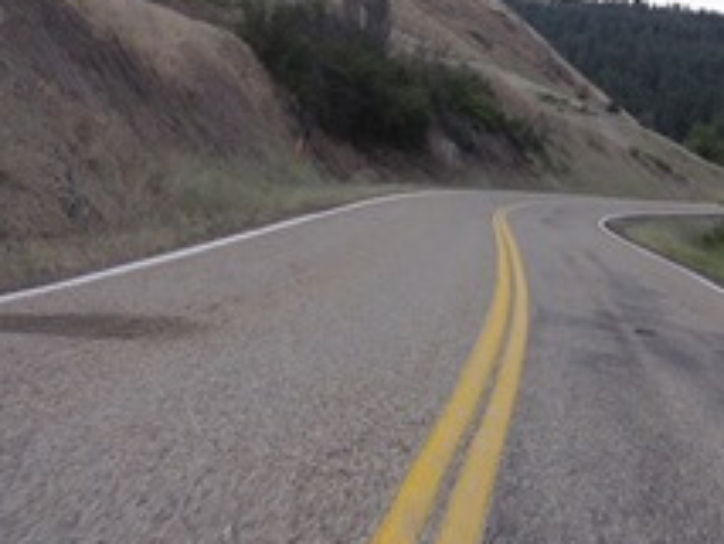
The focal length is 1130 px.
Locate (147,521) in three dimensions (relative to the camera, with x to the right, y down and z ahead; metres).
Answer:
(-0.79, 0.94, 4.35)

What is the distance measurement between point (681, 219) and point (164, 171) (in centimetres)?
2347

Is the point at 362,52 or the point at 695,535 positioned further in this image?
the point at 362,52

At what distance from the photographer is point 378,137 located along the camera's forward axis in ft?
160

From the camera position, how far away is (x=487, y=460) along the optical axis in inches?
212

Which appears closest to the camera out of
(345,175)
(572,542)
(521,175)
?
(572,542)

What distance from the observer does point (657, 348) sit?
9.53m

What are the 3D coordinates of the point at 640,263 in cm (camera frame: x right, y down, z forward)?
(494, -15, 1941)

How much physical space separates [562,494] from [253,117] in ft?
109

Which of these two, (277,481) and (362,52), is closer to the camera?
(277,481)

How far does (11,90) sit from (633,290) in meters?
12.8

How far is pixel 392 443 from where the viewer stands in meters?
5.64

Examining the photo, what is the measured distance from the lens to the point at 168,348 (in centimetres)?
806

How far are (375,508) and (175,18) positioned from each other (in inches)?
1346

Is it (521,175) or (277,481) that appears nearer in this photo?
(277,481)

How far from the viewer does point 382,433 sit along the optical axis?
19.2 ft

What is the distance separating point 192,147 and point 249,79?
992 centimetres

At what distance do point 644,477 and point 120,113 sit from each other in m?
23.5

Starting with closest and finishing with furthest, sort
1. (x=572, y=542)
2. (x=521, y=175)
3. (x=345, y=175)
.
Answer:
(x=572, y=542) → (x=345, y=175) → (x=521, y=175)

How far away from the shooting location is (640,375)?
8112mm

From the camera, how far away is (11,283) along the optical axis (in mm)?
11230

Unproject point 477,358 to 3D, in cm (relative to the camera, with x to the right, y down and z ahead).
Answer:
(87, 64, 826)

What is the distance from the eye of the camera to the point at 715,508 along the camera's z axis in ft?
15.7
